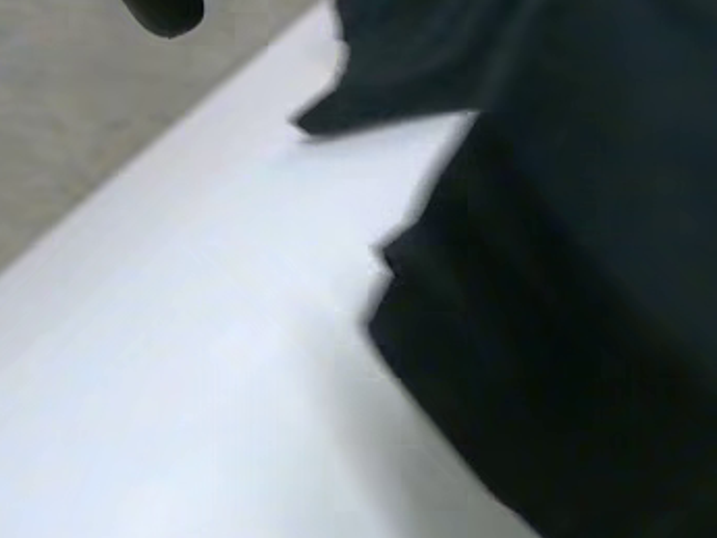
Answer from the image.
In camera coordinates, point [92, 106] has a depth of 69 centimeters.
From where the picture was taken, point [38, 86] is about 66 centimeters away.
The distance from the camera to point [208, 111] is 66 centimeters.
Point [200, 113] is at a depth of 68 centimeters.
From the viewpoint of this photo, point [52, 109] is 68 centimeters away.
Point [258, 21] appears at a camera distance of 70 centimeters.
